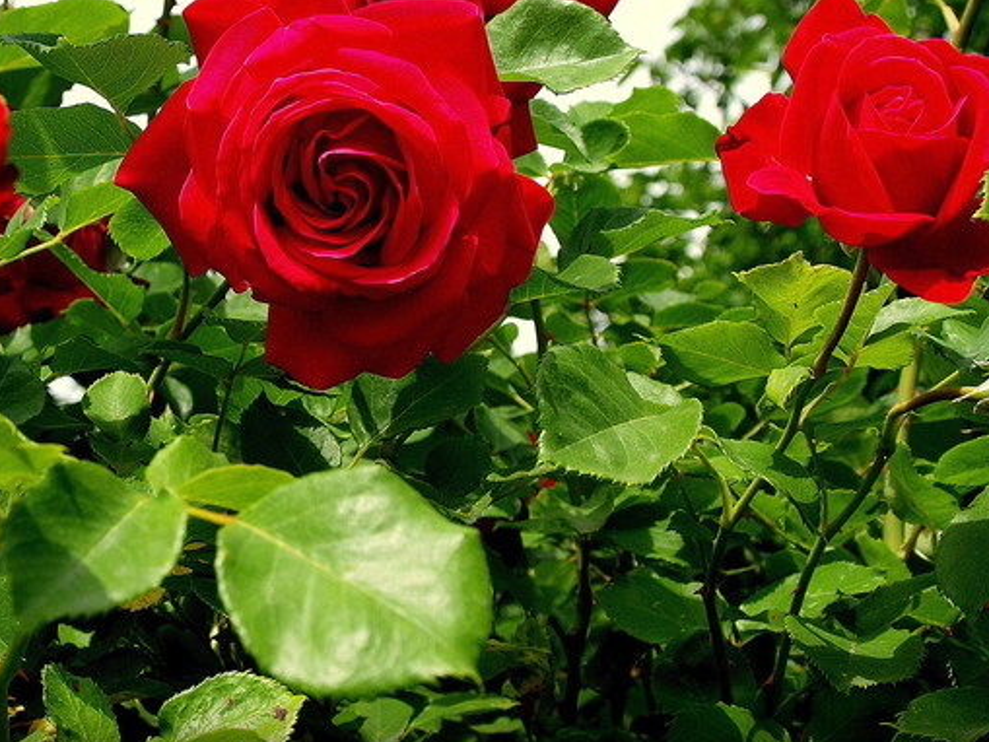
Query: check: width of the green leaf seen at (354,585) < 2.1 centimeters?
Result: No
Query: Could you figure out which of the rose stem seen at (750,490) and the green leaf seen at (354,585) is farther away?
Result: The rose stem
